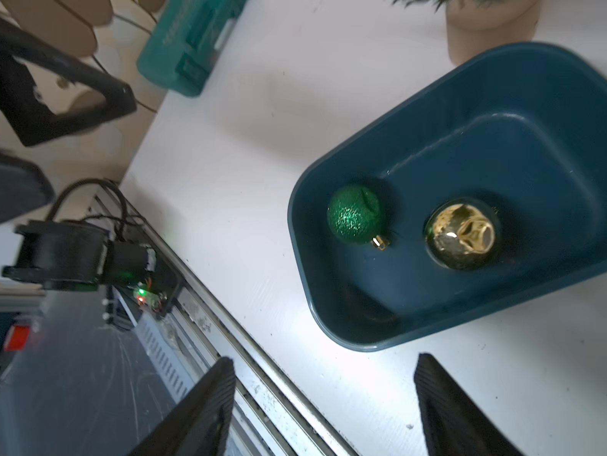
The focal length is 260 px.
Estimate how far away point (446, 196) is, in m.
0.251
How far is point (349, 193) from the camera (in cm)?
25.2
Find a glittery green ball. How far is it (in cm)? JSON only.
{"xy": [356, 211], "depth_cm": 24.3}
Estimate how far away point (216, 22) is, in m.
0.491
